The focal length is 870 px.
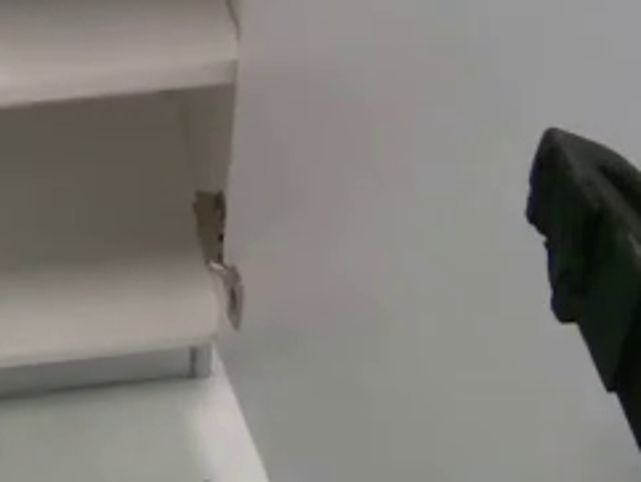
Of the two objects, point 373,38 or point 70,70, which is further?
point 70,70

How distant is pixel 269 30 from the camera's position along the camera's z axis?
0.430 meters

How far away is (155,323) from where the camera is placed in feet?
2.194

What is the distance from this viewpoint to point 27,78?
17.96 inches

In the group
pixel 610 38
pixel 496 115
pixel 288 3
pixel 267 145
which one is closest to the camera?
pixel 610 38

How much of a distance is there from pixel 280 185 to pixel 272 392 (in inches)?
6.93

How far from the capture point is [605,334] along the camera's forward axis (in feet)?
0.375

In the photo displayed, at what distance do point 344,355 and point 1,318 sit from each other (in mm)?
331

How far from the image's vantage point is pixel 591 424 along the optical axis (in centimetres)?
26.8

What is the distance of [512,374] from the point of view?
301 mm

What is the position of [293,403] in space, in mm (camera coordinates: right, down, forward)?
(-20, 100, 550)

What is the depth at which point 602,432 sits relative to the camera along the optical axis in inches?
10.37

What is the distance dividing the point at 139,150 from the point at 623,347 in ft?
2.225

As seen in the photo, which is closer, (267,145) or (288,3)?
(288,3)

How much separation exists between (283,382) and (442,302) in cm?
24.3

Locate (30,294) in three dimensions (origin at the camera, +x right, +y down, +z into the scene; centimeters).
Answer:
(-23.1, 4.4, 66.7)

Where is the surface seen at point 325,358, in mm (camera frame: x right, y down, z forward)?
(0, 62, 471)

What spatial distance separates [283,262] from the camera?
1.647ft

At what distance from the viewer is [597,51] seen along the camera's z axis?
0.223 m

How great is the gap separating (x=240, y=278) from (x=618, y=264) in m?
0.496

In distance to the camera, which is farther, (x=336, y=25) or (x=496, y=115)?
(x=336, y=25)

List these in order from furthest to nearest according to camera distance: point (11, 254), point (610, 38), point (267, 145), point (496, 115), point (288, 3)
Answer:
point (11, 254), point (267, 145), point (288, 3), point (496, 115), point (610, 38)

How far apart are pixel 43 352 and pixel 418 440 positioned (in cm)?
36.1
